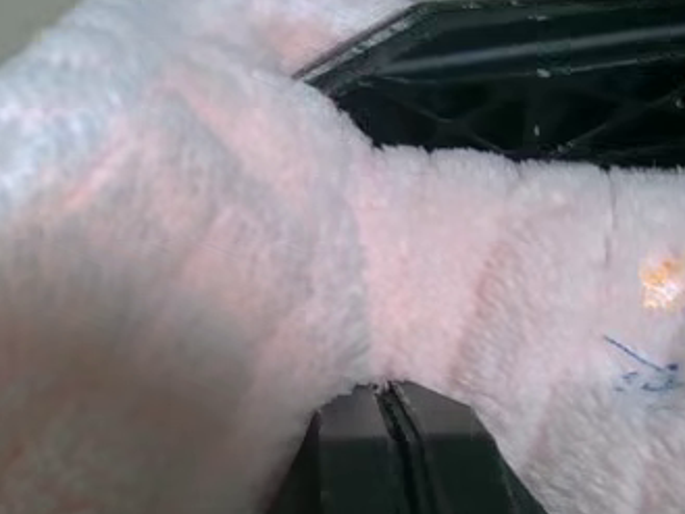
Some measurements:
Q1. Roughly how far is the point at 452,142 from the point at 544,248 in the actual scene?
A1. 27 mm

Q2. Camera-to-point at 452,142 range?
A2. 123 mm

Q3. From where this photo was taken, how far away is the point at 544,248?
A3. 104 mm

